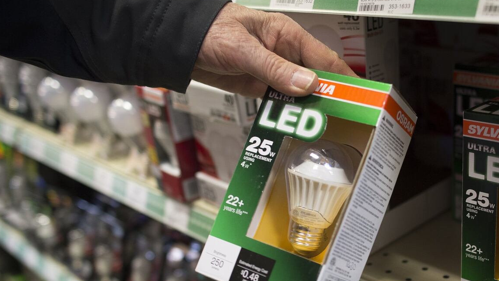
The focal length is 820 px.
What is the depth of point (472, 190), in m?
0.653
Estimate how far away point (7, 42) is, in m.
0.752
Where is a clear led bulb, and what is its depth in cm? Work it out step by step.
Pixel: (316, 192)
Edge pixels: (302, 255), (327, 140)
Span in the image = √((327 - 302)² + (255 - 140)²) = 118 px
Real span ≈ 9.8 cm
Distance = focal length · real span / span in the image = 820 · 9.8 / 118 = 68.1 cm
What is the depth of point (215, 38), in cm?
69.8
